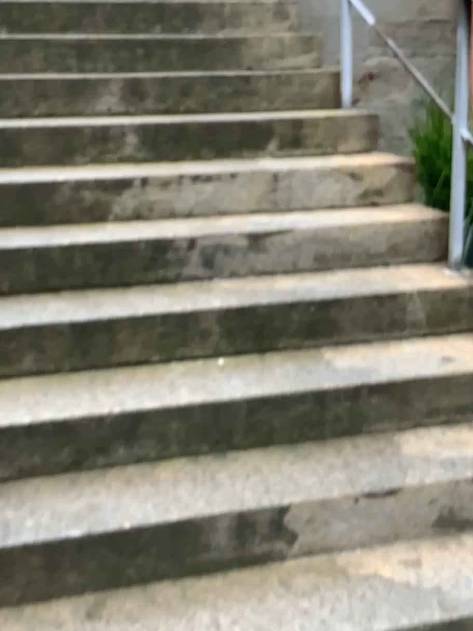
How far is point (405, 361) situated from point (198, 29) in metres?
2.24

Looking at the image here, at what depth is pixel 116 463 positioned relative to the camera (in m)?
2.25

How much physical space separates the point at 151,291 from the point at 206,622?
1194 mm

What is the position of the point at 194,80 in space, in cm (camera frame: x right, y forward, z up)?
(-19, 378, 106)

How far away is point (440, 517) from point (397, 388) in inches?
18.2

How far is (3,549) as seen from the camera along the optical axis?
1.94 metres

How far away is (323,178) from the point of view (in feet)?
11.1

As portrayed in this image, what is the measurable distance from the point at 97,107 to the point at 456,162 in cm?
147

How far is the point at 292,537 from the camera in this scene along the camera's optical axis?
2.15 meters

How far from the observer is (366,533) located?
2196 millimetres

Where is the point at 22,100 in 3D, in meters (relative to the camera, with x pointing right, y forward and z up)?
(-0.89, 3.47, 0.90)

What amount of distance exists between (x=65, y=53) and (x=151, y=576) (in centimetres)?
259

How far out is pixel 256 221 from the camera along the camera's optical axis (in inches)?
123

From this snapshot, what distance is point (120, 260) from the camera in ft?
9.38

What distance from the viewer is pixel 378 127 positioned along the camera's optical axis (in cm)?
368

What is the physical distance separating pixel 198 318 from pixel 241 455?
0.59 m

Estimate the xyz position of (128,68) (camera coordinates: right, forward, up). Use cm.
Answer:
(-49, 376, 111)

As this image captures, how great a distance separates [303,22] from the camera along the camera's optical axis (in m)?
4.39
